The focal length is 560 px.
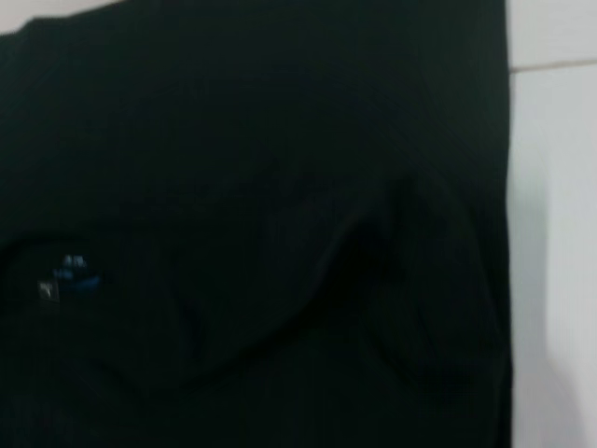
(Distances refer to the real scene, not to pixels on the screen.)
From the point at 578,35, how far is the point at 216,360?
25.3 centimetres

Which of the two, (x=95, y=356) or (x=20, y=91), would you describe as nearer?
(x=95, y=356)

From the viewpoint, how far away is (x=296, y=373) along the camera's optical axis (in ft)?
0.877

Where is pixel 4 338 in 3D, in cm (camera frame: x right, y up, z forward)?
(-18.7, -7.0, 35.6)

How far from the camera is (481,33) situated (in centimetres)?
32.5

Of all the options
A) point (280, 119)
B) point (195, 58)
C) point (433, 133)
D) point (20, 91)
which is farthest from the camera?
point (20, 91)

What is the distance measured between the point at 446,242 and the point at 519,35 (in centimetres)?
13.1

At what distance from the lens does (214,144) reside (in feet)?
1.209

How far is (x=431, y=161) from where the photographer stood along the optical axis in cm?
29.5

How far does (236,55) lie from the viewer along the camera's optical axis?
40.4 centimetres

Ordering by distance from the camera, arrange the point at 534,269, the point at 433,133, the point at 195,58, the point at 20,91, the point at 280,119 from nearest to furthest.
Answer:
the point at 534,269
the point at 433,133
the point at 280,119
the point at 195,58
the point at 20,91

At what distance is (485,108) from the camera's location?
299 mm

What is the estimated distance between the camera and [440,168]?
0.291 meters

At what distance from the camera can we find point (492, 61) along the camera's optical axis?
31.2 centimetres

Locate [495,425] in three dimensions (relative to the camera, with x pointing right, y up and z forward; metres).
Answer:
(0.075, -0.079, 0.225)

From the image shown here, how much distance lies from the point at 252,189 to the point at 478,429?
7.08 inches

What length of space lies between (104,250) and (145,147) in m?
0.080

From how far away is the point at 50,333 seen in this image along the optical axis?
1.123 feet

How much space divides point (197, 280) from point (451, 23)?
0.211m

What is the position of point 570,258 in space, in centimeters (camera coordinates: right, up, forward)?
(11.4, -1.4, 24.5)

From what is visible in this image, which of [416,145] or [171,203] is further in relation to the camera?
[171,203]

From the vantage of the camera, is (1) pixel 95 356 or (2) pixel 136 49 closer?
(1) pixel 95 356
